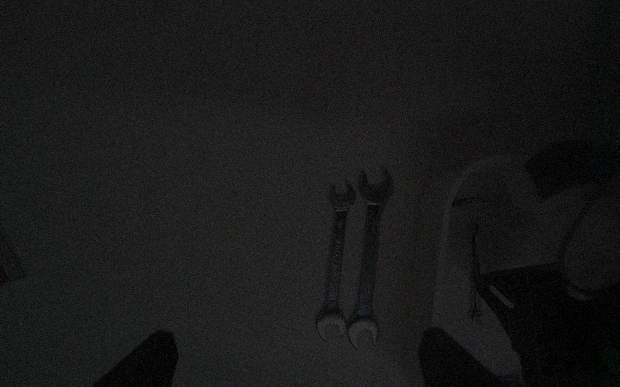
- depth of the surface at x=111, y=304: 10.2 inches
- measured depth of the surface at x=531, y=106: 11.4 inches
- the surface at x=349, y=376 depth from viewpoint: 11.0 inches
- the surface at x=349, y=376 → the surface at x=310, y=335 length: 2.3 inches
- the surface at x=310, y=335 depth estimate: 10.9 inches
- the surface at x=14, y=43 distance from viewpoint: 9.8 inches
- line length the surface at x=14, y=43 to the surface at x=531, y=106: 21.0 inches
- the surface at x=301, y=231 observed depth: 10.8 inches
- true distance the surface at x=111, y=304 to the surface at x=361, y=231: 10.3 inches
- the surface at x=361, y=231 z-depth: 11.0 inches
